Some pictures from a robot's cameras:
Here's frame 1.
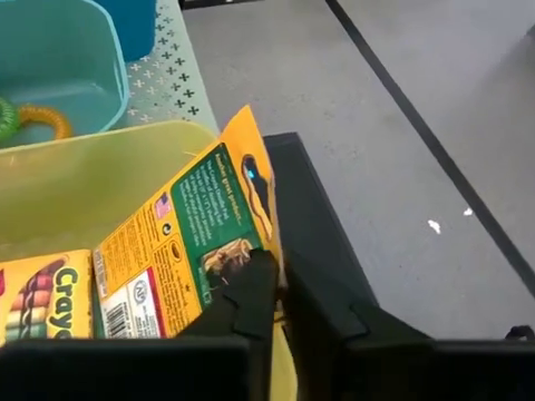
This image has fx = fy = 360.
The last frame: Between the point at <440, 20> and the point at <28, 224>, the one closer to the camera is the point at <28, 224>.
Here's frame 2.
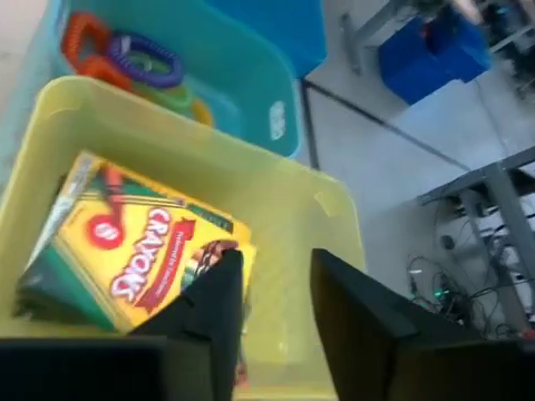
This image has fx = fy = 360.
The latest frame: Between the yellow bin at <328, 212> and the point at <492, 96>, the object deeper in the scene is the point at <492, 96>.
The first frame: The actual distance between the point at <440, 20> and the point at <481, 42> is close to 0.25 m.
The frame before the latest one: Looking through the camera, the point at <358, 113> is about 1.65 m away.
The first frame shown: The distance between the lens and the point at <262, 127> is 1.51 m.
